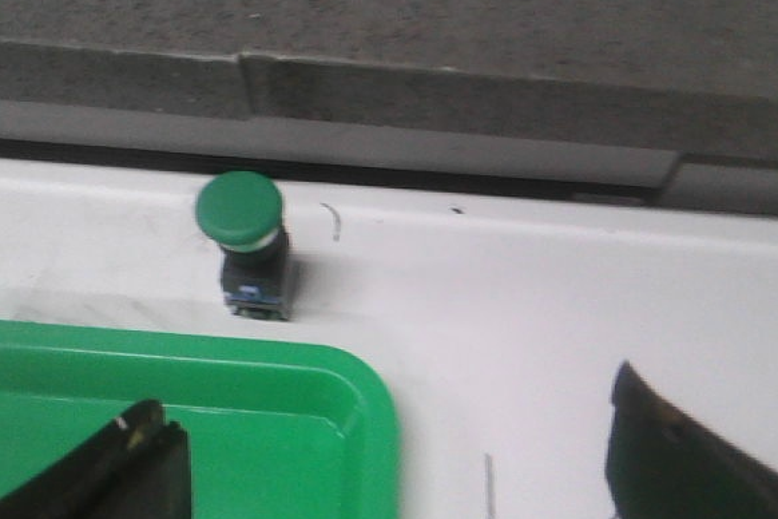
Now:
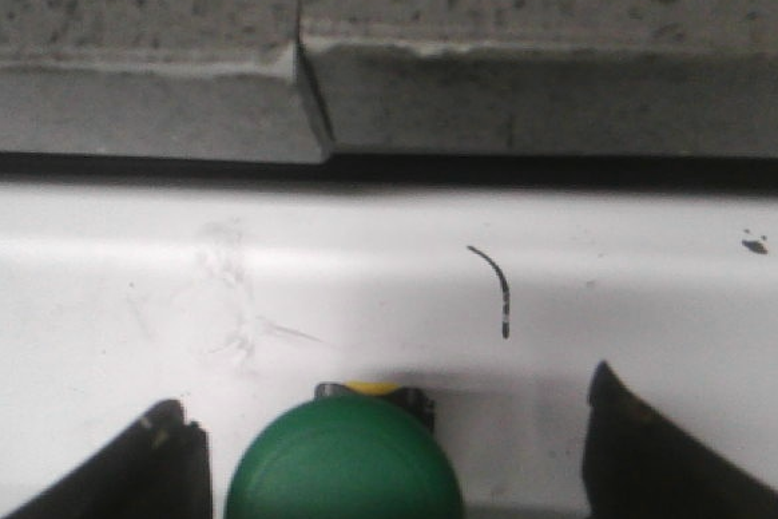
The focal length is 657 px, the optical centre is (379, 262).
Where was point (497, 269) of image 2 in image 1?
[335, 214]
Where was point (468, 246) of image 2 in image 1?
[321, 203]
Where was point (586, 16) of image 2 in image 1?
[337, 56]
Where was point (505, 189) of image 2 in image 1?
[343, 182]
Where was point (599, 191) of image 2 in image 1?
[388, 186]
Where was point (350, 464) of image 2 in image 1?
[245, 184]
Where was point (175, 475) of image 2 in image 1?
on the gripper
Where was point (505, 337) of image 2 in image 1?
[336, 241]
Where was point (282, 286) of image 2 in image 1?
hidden
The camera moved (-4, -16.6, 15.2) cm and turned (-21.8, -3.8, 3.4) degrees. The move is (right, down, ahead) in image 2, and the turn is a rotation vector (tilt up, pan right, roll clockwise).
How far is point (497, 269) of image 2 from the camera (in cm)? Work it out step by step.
Match in image 1: (335, 214)
Lens distortion: small
Without the rotation = (335, 214) rotated by (21.8, 3.8, -3.4) degrees = (366, -56)
Parallax in y = -56 - 269 = -325 px
Pixels from centre = -56 - 262 = -318 px
Depth = (focal length · move down - pixels from centre · move ahead) / parallax = (657 · (-16.6) - (-318) · 15.2) / (-325) = (-10906.2 - (-4833.6)) / (-325) = -6072.6 / (-325) = 18.7 cm
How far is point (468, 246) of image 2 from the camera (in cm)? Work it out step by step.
Match in image 1: (321, 203)
Lens distortion: small
Without the rotation = (321, 203) rotated by (21.8, 3.8, -3.4) degrees = (349, -68)
Parallax in y = -68 - 246 = -314 px
Pixels from centre = -68 - 262 = -330 px
Depth = (focal length · move down - pixels from centre · move ahead) / parallax = (657 · (-16.6) - (-330) · 15.2) / (-314) = (-10906.2 - (-5016)) / (-314) = -5890.2 / (-314) = 18.8 cm
